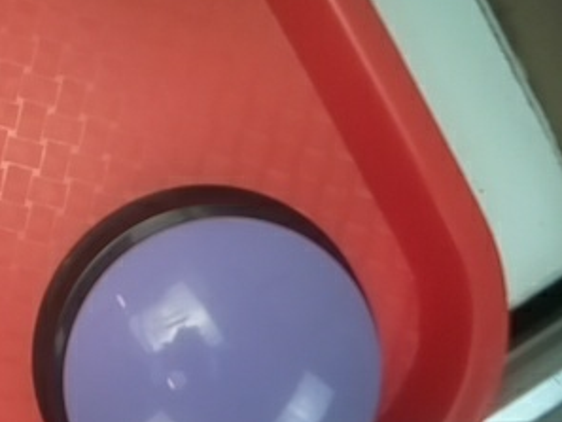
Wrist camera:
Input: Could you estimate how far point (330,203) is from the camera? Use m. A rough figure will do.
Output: About 0.18 metres.
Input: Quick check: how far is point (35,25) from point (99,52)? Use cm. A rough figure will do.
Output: About 2 centimetres.
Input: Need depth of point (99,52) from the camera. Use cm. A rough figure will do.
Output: About 17 centimetres.
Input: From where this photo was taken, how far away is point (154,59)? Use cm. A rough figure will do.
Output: About 17 centimetres.
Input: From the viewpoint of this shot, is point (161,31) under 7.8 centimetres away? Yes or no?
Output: No.
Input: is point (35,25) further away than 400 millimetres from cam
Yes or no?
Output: No.
